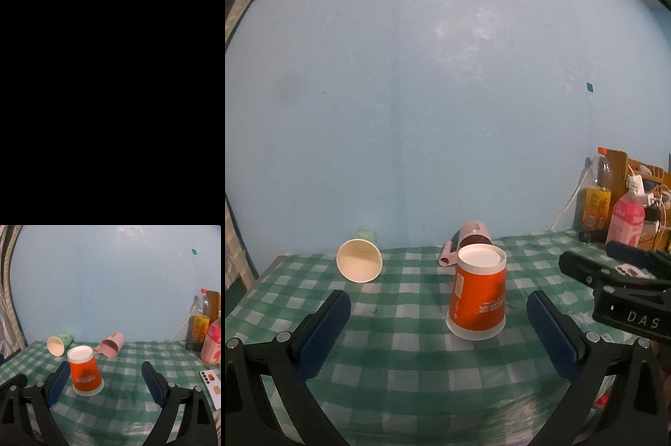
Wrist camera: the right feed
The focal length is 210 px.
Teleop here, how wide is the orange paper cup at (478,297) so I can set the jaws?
approximately 66mm
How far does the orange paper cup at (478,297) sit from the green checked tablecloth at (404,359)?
approximately 121mm
